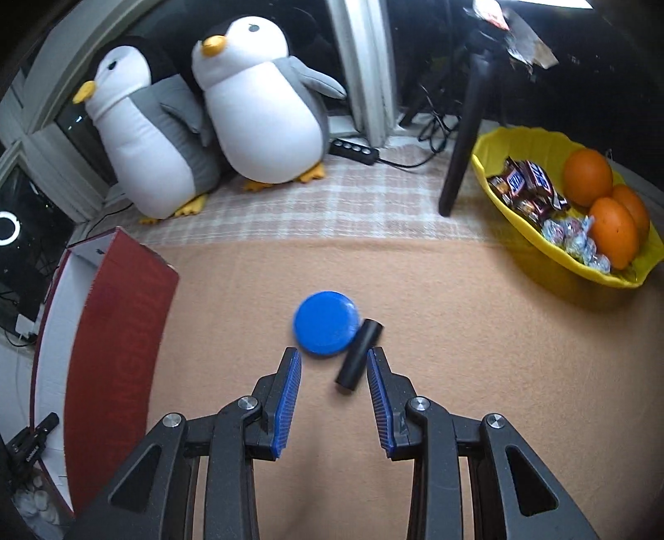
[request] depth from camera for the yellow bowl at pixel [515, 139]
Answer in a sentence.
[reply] Along the camera's viewing axis, the yellow bowl at pixel [515, 139] is 0.202 m out.
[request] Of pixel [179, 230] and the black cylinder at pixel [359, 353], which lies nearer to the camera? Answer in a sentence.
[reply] Checking pixel [179, 230] against the black cylinder at pixel [359, 353], the one with less depth is the black cylinder at pixel [359, 353].
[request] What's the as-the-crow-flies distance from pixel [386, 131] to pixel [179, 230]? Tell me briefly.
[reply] Pixel [386, 131] and pixel [179, 230] sit about 0.305 m from each other.
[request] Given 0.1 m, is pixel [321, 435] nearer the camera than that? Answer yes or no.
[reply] no
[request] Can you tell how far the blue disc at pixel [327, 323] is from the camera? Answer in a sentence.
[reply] The depth of the blue disc at pixel [327, 323] is 0.188 m.
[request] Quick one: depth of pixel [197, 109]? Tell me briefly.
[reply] Pixel [197, 109] is at a depth of 0.212 m.
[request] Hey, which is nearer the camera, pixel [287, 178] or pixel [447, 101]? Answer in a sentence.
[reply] Between pixel [287, 178] and pixel [447, 101], the one that comes first in depth is pixel [447, 101].
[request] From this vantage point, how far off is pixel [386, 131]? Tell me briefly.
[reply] The distance from the camera to pixel [386, 131] is 0.279 m.
